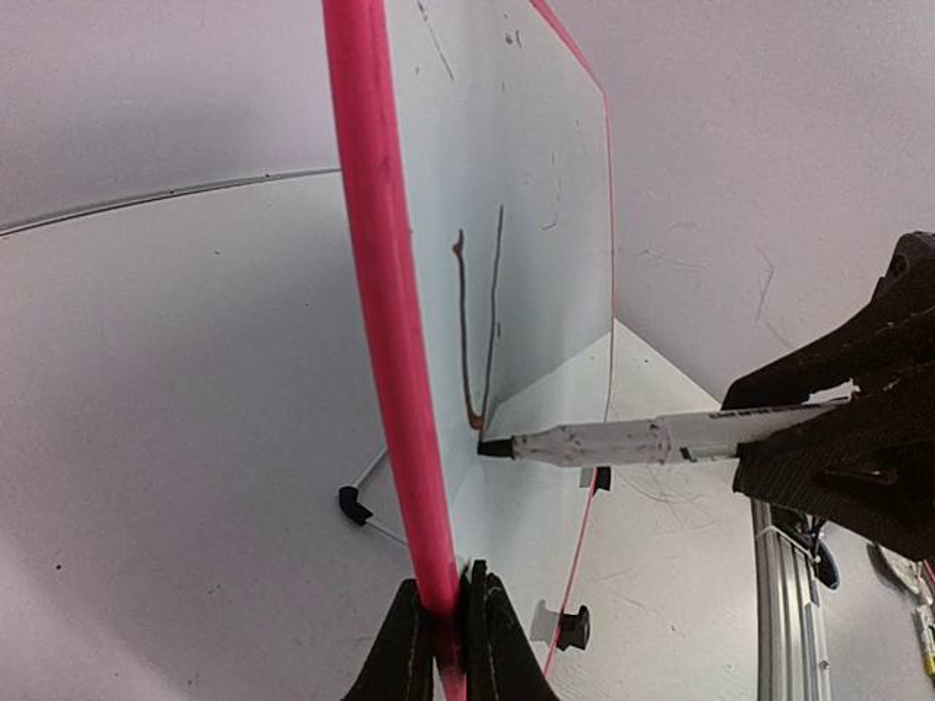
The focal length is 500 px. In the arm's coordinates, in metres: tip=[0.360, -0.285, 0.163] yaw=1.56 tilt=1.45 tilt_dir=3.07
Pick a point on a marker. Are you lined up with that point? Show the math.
Marker: pixel (709, 434)
Where the gripper would land if it went straight down: below the image
Error right in the image ≈ 0.033 m
Error up in the image ≈ 0.014 m
Image right, in the arm's axes = (cos(yaw), sin(yaw)) = (cos(1.56), sin(1.56)) = (0.011, 1.000)
Image up, in the arm's axes = (-sin(yaw), cos(yaw)) = (-1.000, 0.011)
Move = error right × image right + error up × image up = 0.033 × (0.011, 1.000) + 0.014 × (-1.000, 0.011) = (-0.014, 0.033) m
Goal = tip + move = (0.360, -0.285) + (-0.014, 0.033) = (0.346, -0.252) m
Length of the move = √((-0.014)² + 0.033²) = 0.036 m
Lined up (within 0.02 m)? 0.036 ≥ 0.02, so no
